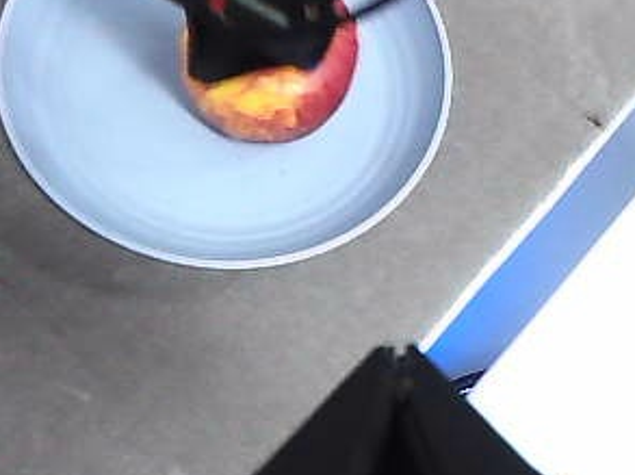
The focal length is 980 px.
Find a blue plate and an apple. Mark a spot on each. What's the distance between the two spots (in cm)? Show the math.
Blue plate: at (102, 124), depth ≈ 44.1 cm
Apple: at (280, 103), depth ≈ 41.3 cm
Gap in the image plane ≈ 8.3 cm
Depth gap = 44.1 − 41.3 = 2.8 cm
Straight-line distance = √(gap in the image plane² + depth gap²) = √(8.3² + 2.8²) = 8.8 cm
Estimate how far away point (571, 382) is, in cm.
43.1
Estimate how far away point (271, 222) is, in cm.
43.4
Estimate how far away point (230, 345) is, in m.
0.415
